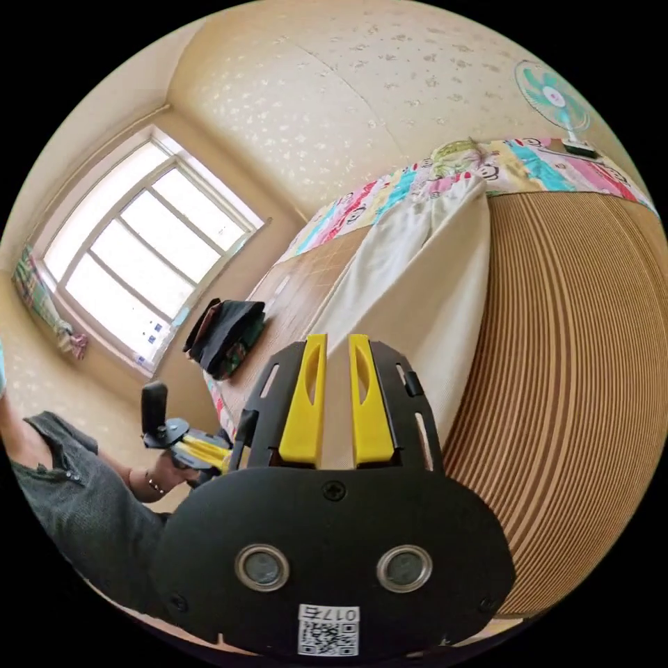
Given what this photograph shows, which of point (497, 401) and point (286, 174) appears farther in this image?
point (286, 174)

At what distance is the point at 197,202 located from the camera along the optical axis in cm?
135.3

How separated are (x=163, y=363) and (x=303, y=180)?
6.247 feet

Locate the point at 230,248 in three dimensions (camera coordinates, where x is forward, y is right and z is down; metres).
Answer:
(1.632, -1.011, -0.900)

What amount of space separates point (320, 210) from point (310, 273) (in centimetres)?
115.0

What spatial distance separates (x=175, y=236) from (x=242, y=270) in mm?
768

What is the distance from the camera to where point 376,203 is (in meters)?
0.79

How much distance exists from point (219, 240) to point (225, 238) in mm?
61

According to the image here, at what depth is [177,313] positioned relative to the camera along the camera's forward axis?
138.5cm

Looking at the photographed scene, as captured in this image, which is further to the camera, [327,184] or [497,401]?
[327,184]

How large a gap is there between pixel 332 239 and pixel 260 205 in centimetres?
131.7

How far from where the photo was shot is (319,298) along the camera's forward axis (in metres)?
0.58

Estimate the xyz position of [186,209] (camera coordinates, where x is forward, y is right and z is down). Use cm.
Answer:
(130.0, -141.4, -125.7)

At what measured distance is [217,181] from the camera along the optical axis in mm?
1291

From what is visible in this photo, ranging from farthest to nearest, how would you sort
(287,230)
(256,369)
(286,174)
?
(287,230), (286,174), (256,369)

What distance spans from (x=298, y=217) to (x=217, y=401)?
5.991 feet

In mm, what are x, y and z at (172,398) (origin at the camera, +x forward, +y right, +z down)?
(1271, -1352, 475)

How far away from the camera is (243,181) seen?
1.41 meters

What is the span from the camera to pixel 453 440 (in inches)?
7.50

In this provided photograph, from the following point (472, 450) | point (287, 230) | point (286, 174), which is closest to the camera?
point (472, 450)

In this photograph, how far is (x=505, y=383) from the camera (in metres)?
0.18

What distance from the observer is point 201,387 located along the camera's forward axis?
1.42 m

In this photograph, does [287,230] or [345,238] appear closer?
[345,238]
